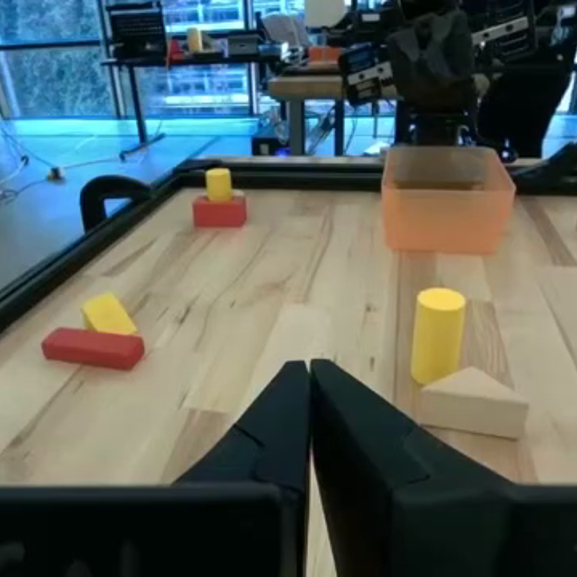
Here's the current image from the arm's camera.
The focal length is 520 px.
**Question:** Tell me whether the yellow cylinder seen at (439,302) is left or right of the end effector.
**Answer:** right

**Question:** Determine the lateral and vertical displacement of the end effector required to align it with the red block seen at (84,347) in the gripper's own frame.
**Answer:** left: 0.143 m, down: 0.116 m

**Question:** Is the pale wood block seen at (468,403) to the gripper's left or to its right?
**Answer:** right

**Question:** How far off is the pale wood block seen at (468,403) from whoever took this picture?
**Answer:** approximately 0.300 m

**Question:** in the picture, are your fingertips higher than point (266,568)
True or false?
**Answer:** true

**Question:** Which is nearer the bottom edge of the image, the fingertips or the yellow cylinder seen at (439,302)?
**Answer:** the fingertips

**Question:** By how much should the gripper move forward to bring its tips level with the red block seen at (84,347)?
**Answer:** approximately 0.257 m

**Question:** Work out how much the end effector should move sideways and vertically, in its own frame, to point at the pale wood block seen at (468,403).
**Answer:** right: 0.111 m, down: 0.106 m

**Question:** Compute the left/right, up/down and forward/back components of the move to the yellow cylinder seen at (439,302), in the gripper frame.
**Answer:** right: 0.104 m, down: 0.062 m, forward: 0.212 m

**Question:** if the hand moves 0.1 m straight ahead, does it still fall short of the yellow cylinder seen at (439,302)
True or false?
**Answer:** true

